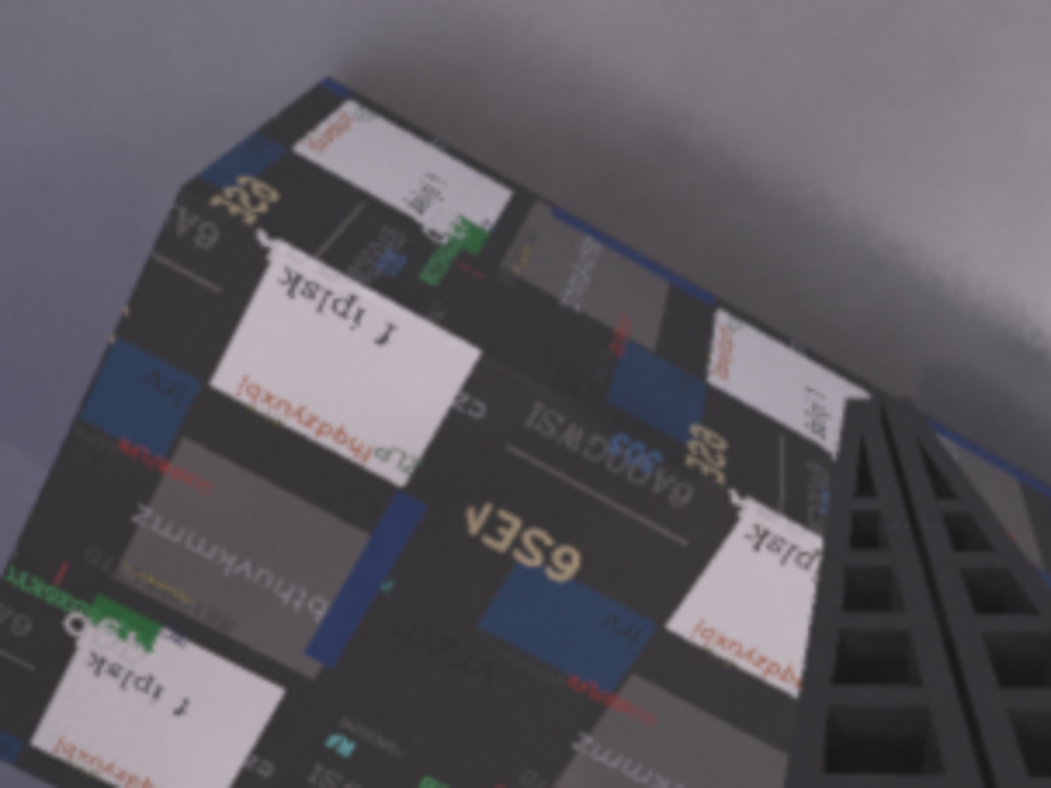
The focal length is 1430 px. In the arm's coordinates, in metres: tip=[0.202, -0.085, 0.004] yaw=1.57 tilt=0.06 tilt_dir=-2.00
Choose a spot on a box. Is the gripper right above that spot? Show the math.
Box: at (574, 612)
Where the gripper would land: (853, 230)
Offset right in the picture ≈ -0.038 m
Offset up in the picture ≈ -0.036 m
Picture right, in the arm's axes = (cos(yaw), sin(yaw)) = (cos(1.57), sin(1.57)) = (0.001, 1.000)
Picture up, in the arm's axes = (-sin(yaw), cos(yaw)) = (-1.000, 0.001)
Move = offset right * picture right + offset up * picture up = -0.038 * (0.001, 1.000) + (-0.036) * (-1.000, 0.001) = (0.036, -0.038) m
New position = tip + move = (0.202, -0.085) + (0.036, -0.038) = (0.238, -0.123) m
Length of the move = sqrt(0.036^2 + (-0.038)^2) = 0.052 m
Lined up (within 0.02 m)? 0.052 >= 0.02, so no
